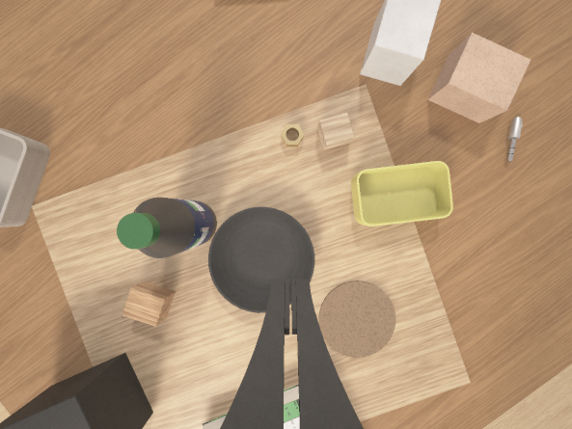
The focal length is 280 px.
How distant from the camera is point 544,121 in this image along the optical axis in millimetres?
372

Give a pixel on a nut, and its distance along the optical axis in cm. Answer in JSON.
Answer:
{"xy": [295, 129], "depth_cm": 36.7}

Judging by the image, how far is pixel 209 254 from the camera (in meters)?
0.355

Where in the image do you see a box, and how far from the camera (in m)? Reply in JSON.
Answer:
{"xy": [400, 35], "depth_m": 0.307}

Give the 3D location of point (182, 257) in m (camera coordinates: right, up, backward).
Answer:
(-0.138, -0.058, -0.381)

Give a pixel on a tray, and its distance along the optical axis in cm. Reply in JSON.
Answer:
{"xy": [402, 194], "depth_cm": 37.2}

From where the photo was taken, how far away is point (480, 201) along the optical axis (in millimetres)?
375

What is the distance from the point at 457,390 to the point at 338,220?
11.17 inches

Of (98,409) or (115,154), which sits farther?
(115,154)

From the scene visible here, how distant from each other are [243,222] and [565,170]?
1.419 feet

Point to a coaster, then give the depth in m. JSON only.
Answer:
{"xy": [357, 318], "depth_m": 0.375}

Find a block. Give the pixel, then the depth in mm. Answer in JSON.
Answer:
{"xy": [335, 131], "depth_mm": 344}

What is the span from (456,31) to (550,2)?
0.128 meters

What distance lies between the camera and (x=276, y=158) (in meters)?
0.377

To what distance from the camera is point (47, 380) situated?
38.9 cm

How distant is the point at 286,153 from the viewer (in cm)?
37.7

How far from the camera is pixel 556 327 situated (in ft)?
1.235

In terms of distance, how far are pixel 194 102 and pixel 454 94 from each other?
0.327 meters

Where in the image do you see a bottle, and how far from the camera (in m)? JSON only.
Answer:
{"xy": [167, 227], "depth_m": 0.257}

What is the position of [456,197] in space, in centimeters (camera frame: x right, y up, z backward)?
(22.8, 2.4, -37.6)

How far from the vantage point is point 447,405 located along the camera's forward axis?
381 millimetres
